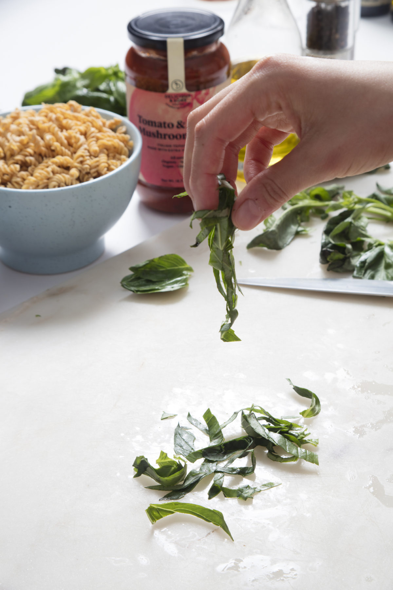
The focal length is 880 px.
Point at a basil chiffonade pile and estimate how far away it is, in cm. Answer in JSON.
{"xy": [225, 457], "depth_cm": 48.1}
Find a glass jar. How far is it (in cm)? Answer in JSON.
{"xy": [171, 92], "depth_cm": 62.2}
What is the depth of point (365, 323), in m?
0.562
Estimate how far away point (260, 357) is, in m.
0.538
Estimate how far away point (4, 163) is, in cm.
58.2
